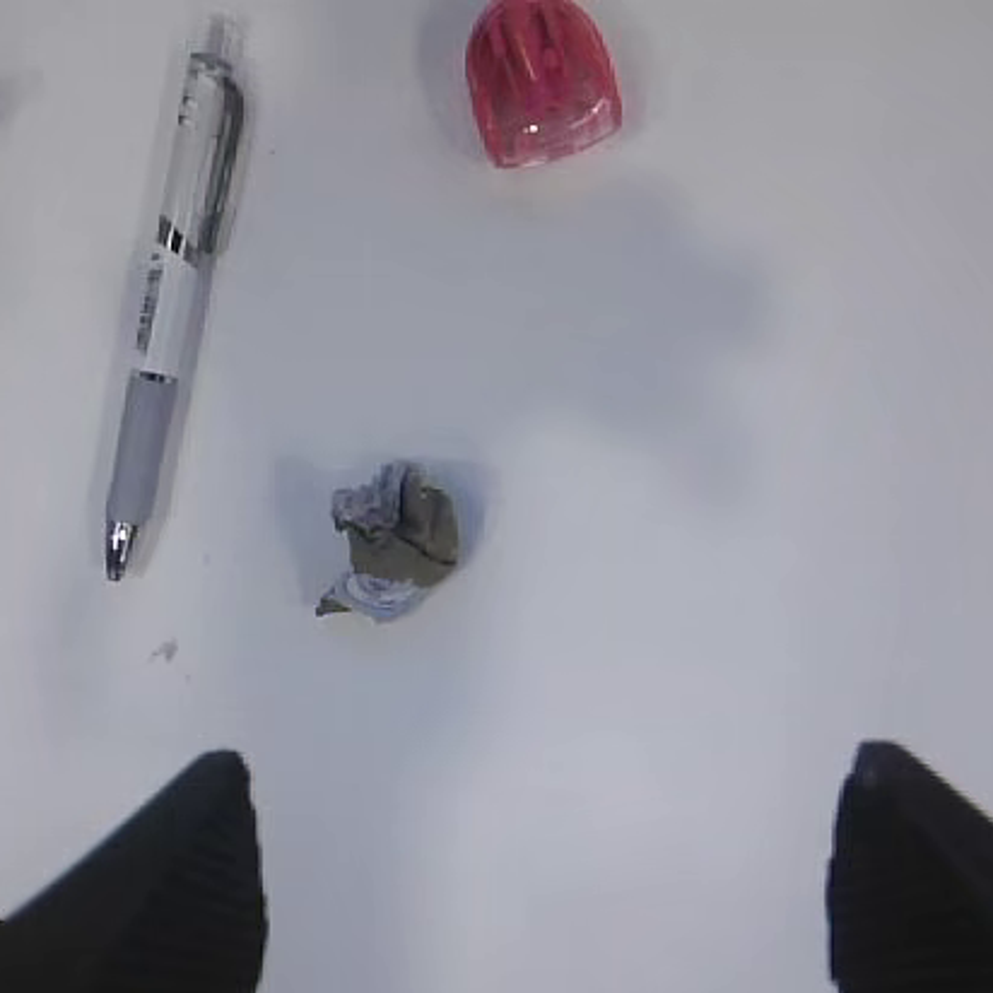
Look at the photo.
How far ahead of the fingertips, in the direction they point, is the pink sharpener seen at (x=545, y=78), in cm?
22.3 cm
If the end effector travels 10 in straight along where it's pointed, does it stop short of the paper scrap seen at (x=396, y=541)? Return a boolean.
False
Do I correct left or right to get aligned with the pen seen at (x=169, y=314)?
Left
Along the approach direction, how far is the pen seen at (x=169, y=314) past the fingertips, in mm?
210 mm
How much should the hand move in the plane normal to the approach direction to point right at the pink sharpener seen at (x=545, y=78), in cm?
Right: 0.6 cm / up: 5.3 cm
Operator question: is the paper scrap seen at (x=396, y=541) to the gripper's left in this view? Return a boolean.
True
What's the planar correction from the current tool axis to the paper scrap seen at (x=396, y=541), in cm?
Left: 3.3 cm / down: 5.2 cm
